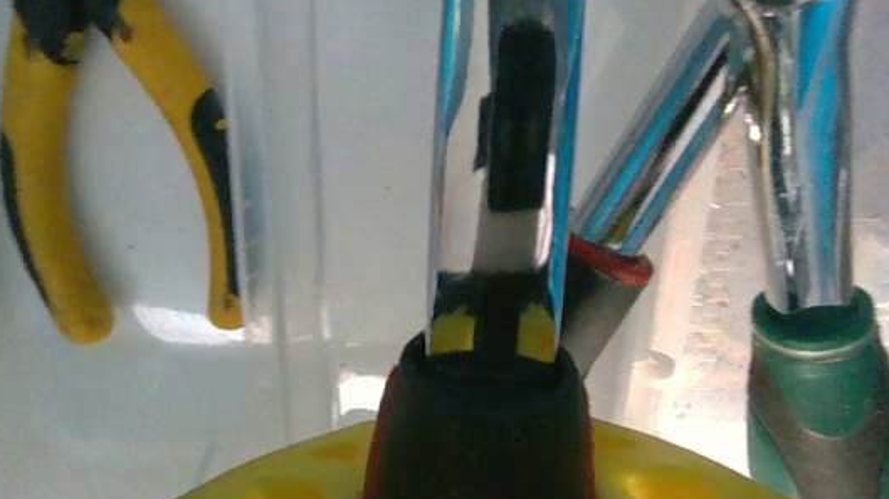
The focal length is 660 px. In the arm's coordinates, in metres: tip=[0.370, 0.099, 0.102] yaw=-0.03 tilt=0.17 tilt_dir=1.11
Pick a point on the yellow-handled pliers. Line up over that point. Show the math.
Yellow-handled pliers: at (39, 116)
Going straight down, the gripper lands at: (446, 237)
Gap right in the picture: about -0.093 m
Gap up in the picture: about 0.036 m
Picture right, in the arm's axes = (cos(yaw), sin(yaw)) = (cos(-0.03), sin(-0.03)) = (1.000, -0.030)
Picture up, in the arm's axes = (-sin(yaw), cos(yaw)) = (0.030, 1.000)
Move = gap right * picture right + gap up * picture up = -0.093 * (1.000, -0.030) + 0.036 * (0.030, 1.000) = (-0.092, 0.039) m
Target = tip + move = (0.370, 0.099) + (-0.092, 0.039) = (0.278, 0.138) m
Distance to move = sqrt((-0.092)^2 + 0.039^2) = 0.100 m
Lined up before moving (within 0.02 m)? 0.100 >= 0.02, so no
